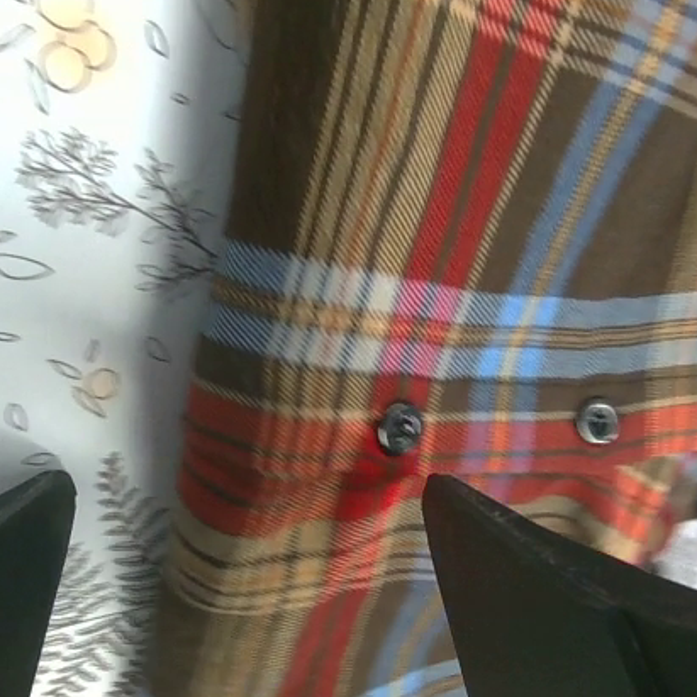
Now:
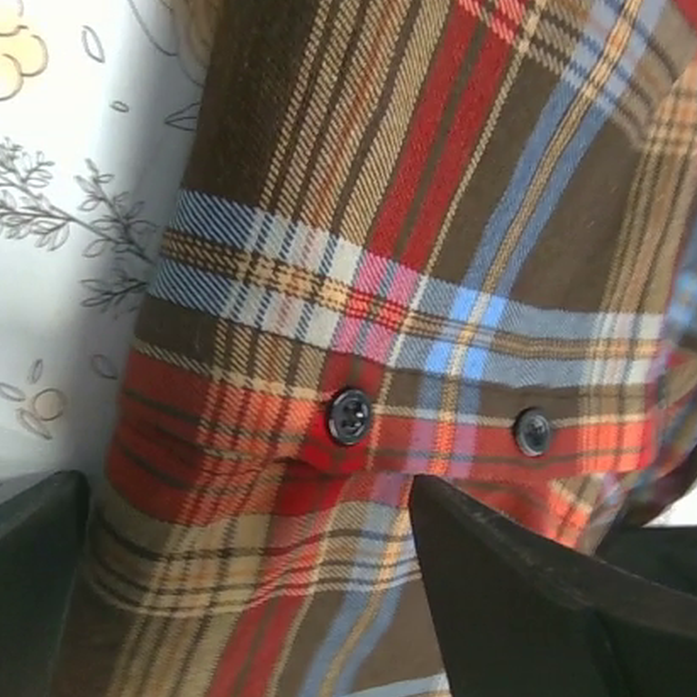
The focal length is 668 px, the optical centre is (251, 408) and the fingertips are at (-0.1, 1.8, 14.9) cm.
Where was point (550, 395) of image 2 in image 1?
[614, 383]
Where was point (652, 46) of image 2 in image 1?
out of view
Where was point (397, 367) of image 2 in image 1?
[446, 378]
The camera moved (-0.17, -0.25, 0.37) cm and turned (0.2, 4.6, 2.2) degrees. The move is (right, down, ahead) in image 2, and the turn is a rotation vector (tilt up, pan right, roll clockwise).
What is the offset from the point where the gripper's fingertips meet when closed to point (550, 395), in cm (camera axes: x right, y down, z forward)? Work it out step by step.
Same point in image 1: (614, 383)
Lens distortion: too large to triangulate
Depth by eye ≈ 18.2 cm
Right of the camera = (x - centre x) * depth / focal length = (550 - 251) * 18.2 / 668 = 8.1 cm
Down from the camera = (y - centre y) * depth / focal length = (395 - 408) * 18.2 / 668 = -0.4 cm
Offset = (right, down, depth) - fingertips = (8.1, -0.4, 18.2) - (-0.1, 1.8, 14.9) = (8.2, -2.2, 3.3) cm
Between the fingers? no
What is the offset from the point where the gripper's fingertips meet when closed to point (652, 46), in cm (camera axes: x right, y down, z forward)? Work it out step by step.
Same point in image 1: out of view, so can't triangulate
Depth by eye ≈ 15.0 cm
Right of the camera ≈ 9.2 cm
Down from the camera ≈ -8.3 cm
Offset = (right, down, depth) - fingertips = (9.2, -8.3, 15.0) - (-0.1, 1.8, 14.9) = (9.3, -10.1, 0.1) cm
Between the fingers? no
